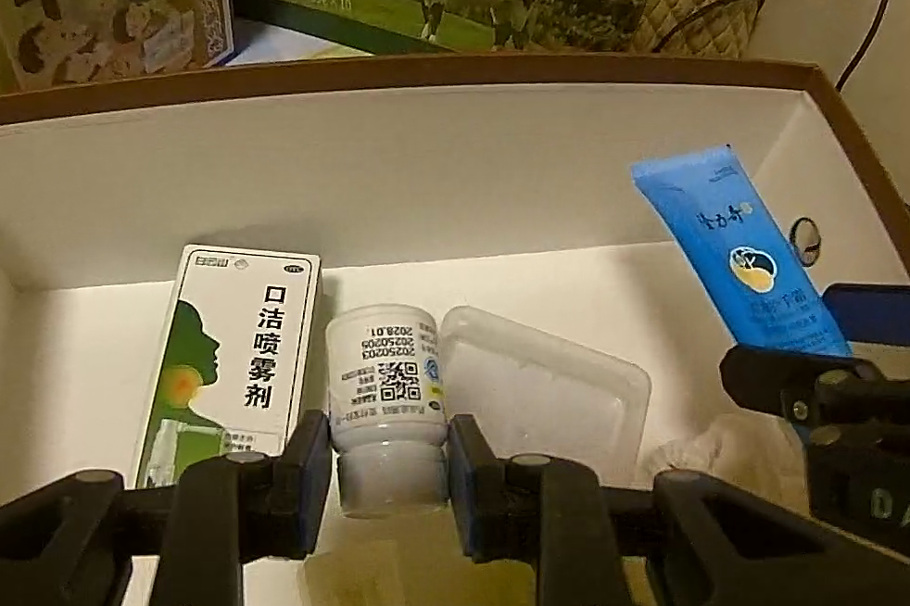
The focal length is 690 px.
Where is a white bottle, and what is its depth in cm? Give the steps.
Position in the image: (380, 347)
Endpoints: (377, 304), (395, 512)
Size in pixels = √((395 - 377)² + (512 - 304)²) = 209 px
True size ≈ 4.6 cm
Depth = focal length × true size / size in pixels = 690 × 4.6 / 209 = 15.2 cm
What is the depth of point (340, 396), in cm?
14.8
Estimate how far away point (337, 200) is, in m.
0.261
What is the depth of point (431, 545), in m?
0.229
